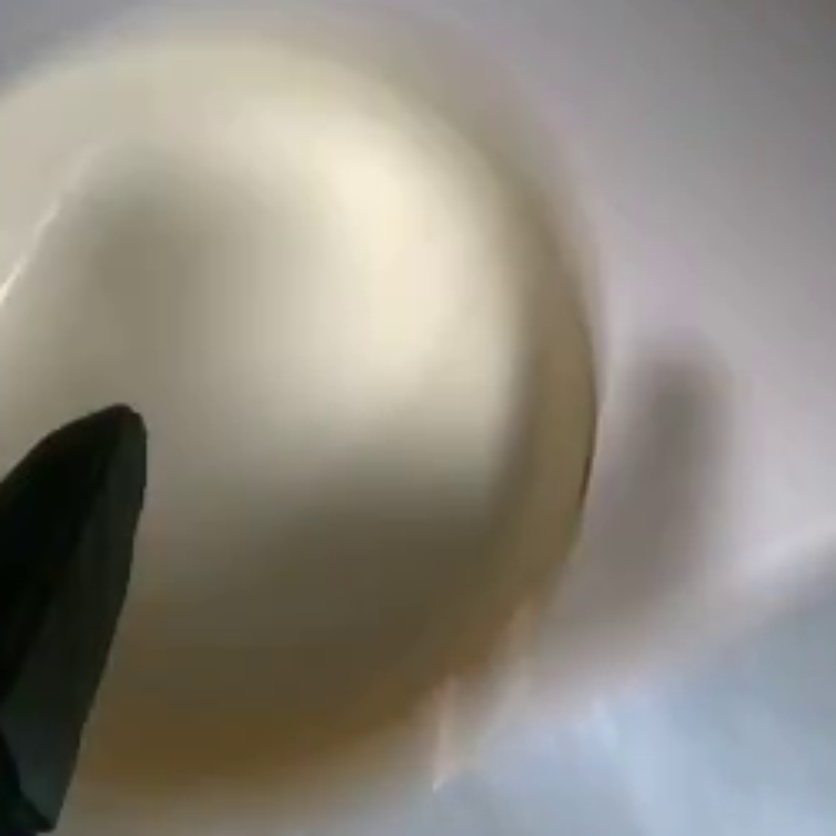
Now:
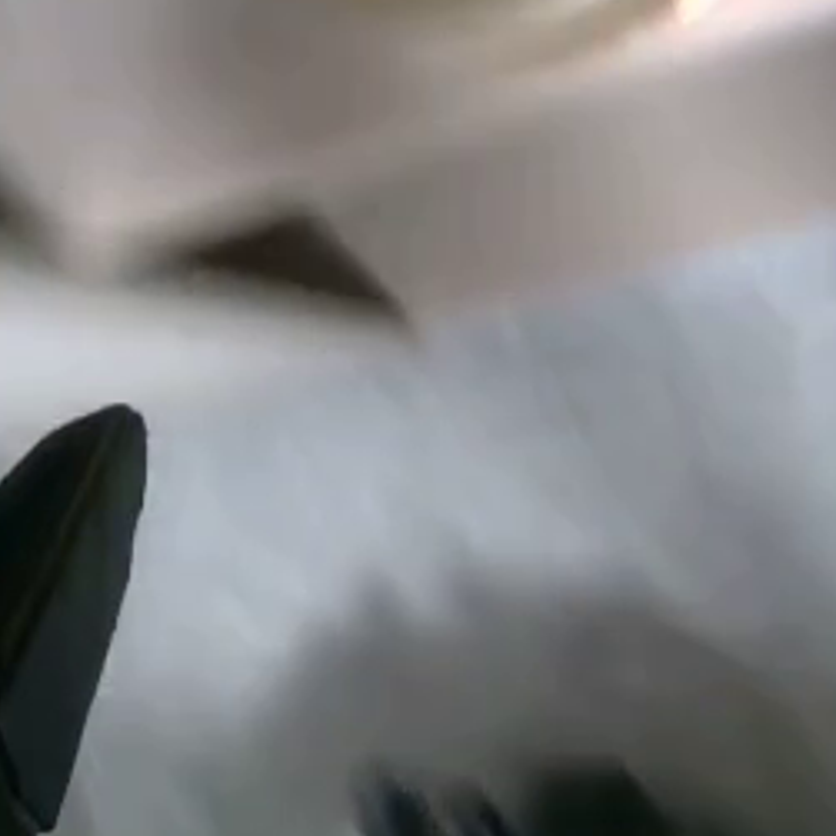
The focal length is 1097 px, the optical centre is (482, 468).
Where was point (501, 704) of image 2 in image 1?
out of view
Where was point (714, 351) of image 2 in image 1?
[574, 835]
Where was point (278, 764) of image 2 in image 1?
out of view
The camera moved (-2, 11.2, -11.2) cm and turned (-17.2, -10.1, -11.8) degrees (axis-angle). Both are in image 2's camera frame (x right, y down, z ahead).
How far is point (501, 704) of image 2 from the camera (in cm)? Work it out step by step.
Same point in image 1: out of view, so can't triangulate
Estimated depth ≈ 79.1 cm
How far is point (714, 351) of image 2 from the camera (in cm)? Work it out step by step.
Same point in image 1: (574, 835)
Lens distortion: small
Without the rotation = (574, 835) rotated by (17.2, 10.1, 11.8) degrees = (721, 529)
Disparity in y = 529 − 351 = 178 px
Pixels from centre = 529 − 468 = 61 px
Depth = (focal length × move down − pixels from centre × move ahead) / disparity = (1097 × 11.2 − 61 × (-11.2)) / 178 = (12286.4 − (-683.2)) / 178 = 12969.6 / 178 = 72.9 cm
